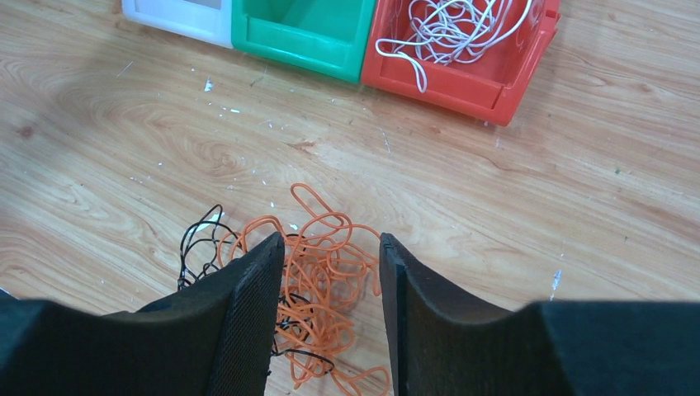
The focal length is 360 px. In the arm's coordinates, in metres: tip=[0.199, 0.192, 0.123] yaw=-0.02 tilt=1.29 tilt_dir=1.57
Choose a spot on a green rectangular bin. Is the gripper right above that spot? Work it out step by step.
Green rectangular bin: at (307, 33)
Going straight down, the gripper lands at: (349, 289)
Gap right in the image ≈ -0.032 m
Gap up in the image ≈ 0.195 m
Image right, in the arm's axes = (cos(yaw), sin(yaw)) = (cos(-0.02), sin(-0.02)) = (1.000, -0.020)
Image up, in the arm's axes = (-sin(yaw), cos(yaw)) = (0.020, 1.000)
Move = gap right × image right + gap up × image up = -0.032 × (1.000, -0.020) + 0.195 × (0.020, 1.000) = (-0.028, 0.196) m
New position = tip + move = (0.199, 0.192) + (-0.028, 0.196) = (0.171, 0.388) m
Length of the move = √((-0.028)² + 0.196²) = 0.198 m
Lined up (within 0.02 m)? 0.198 ≥ 0.02, so no
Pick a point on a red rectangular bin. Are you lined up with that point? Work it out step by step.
Red rectangular bin: at (477, 88)
Going straight down, the gripper lands at: (349, 289)
Gap right in the image ≈ 0.096 m
Gap up in the image ≈ 0.136 m
Image right, in the arm's axes = (cos(yaw), sin(yaw)) = (cos(-0.02), sin(-0.02)) = (1.000, -0.020)
Image up, in the arm's axes = (-sin(yaw), cos(yaw)) = (0.020, 1.000)
Move = gap right × image right + gap up × image up = 0.096 × (1.000, -0.020) + 0.136 × (0.020, 1.000) = (0.099, 0.134) m
New position = tip + move = (0.199, 0.192) + (0.099, 0.134) = (0.298, 0.326) m
Length of the move = √(0.099² + 0.134²) = 0.167 m
Lined up (within 0.02 m)? 0.167 ≥ 0.02, so no
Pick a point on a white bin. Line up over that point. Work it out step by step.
White bin: at (196, 18)
Going straight down, the gripper lands at: (349, 289)
Gap right in the image ≈ -0.135 m
Gap up in the image ≈ 0.229 m
Image right, in the arm's axes = (cos(yaw), sin(yaw)) = (cos(-0.02), sin(-0.02)) = (1.000, -0.020)
Image up, in the arm's axes = (-sin(yaw), cos(yaw)) = (0.020, 1.000)
Move = gap right × image right + gap up × image up = -0.135 × (1.000, -0.020) + 0.229 × (0.020, 1.000) = (-0.130, 0.232) m
New position = tip + move = (0.199, 0.192) + (-0.130, 0.232) = (0.069, 0.424) m
Length of the move = √((-0.130)² + 0.232²) = 0.266 m
Lined up to begin with (within 0.02 m)? 0.266 ≥ 0.02, so no
